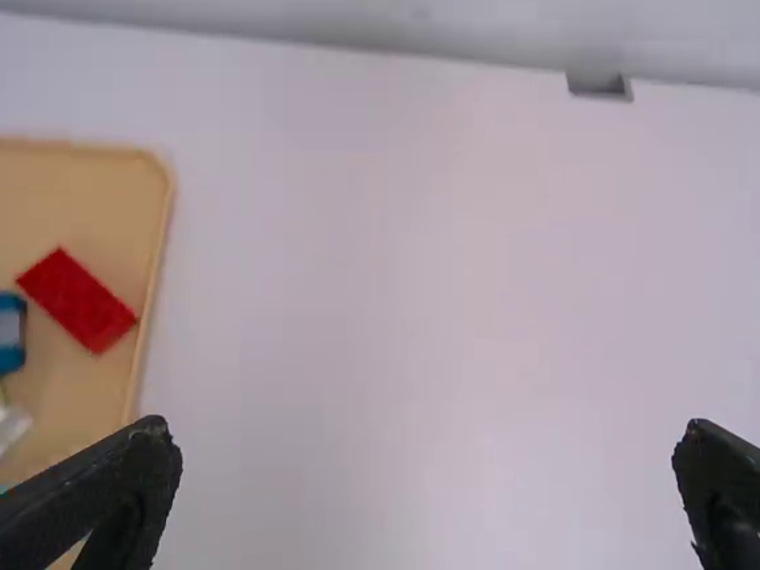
Input: Is the flat red brick near [77, 300] positioned less than 20 centimeters from the arm's fingertips? Reply YES or NO.
Output: NO
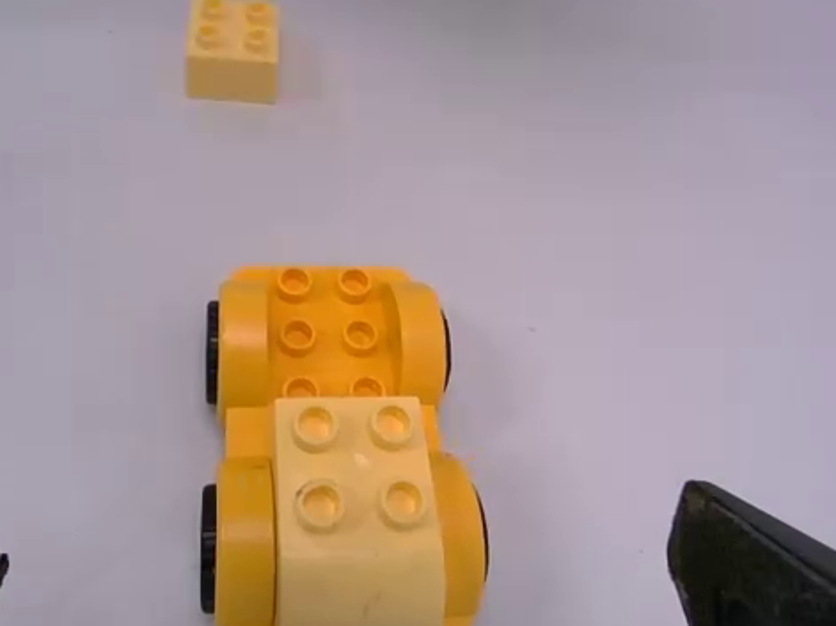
Input: Is the car near [329, 336] positioned less than 3.5 centimeters from the arm's fingertips? Reply YES or NO.
Output: NO
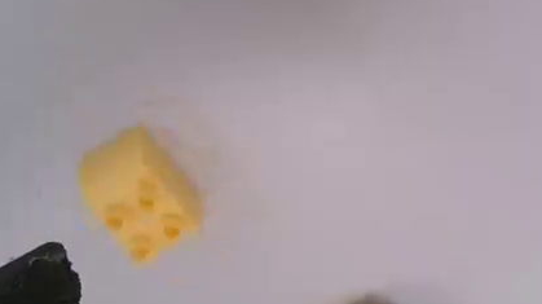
Input: Is the loose block near [141, 193] positioned less than 9 centimeters from the arm's fingertips? Reply YES or NO.
Output: NO
